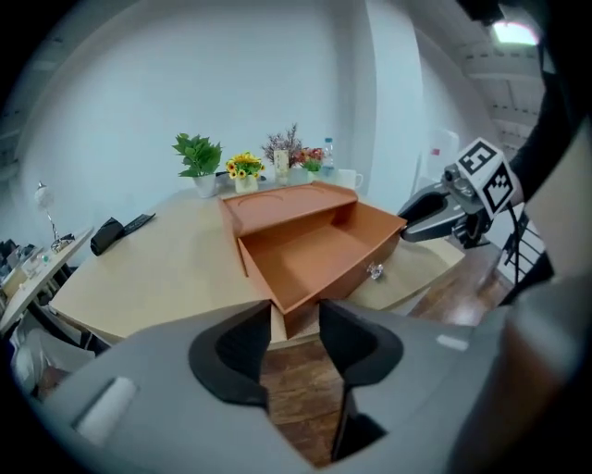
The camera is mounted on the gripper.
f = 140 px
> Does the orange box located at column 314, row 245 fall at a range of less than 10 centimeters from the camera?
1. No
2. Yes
1. No
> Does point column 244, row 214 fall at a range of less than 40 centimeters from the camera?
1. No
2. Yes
2. Yes
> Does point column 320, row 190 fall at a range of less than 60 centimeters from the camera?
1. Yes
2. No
1. Yes
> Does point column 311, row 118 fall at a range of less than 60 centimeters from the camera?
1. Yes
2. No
2. No
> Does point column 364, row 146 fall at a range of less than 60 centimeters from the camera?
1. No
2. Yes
1. No
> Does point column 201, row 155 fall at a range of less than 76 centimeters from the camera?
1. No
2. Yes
2. Yes
